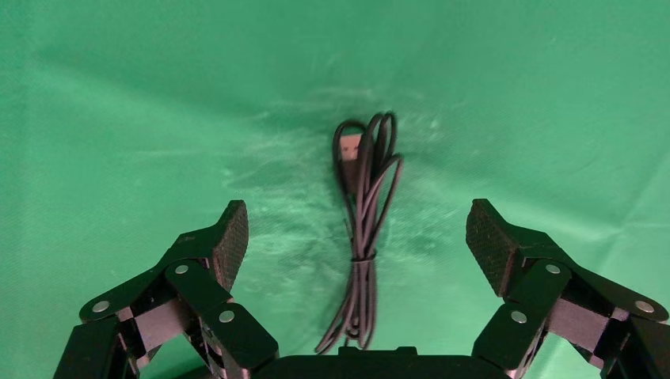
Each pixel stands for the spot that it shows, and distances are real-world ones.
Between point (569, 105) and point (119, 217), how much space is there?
0.832 ft

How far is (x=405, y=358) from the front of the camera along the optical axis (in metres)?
0.07

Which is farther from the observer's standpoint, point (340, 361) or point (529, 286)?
point (529, 286)

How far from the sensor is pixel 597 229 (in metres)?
0.22

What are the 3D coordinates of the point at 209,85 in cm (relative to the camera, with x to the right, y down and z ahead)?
(-6.1, -5.1, 16.8)

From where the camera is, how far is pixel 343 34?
0.17 metres

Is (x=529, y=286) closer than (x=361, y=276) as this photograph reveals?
Yes

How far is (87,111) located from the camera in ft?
0.55

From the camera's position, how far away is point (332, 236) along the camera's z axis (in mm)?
199

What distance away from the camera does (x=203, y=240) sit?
113 millimetres

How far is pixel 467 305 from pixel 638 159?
0.14 m

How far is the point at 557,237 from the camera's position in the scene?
0.22m

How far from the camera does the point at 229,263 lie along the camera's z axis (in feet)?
0.39

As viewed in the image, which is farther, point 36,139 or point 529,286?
point 36,139

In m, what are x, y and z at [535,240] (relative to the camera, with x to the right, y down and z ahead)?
(0.066, 0.017, 0.113)

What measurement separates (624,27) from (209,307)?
0.24 meters

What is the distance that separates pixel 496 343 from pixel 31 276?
0.23 metres

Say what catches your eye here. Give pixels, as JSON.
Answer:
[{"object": "thin cable", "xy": [366, 207]}]
